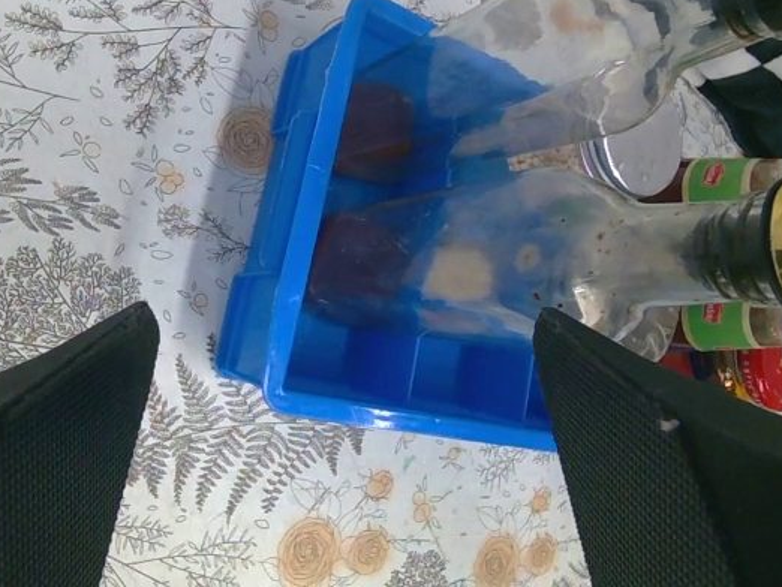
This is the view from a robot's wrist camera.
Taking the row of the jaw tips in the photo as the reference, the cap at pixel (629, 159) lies above it.
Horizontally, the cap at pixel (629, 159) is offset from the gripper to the right.
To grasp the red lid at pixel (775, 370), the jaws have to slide right.
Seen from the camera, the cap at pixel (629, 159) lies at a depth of 29 centimetres.
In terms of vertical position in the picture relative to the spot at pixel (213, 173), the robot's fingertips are further down.
